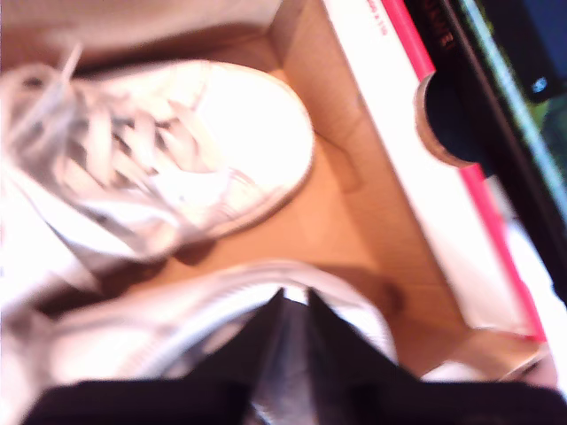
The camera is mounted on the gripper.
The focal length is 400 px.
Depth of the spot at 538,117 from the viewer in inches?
6.5 inches
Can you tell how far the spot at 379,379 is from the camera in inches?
3.1 inches
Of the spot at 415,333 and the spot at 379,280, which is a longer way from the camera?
the spot at 379,280
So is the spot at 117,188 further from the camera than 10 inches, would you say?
no
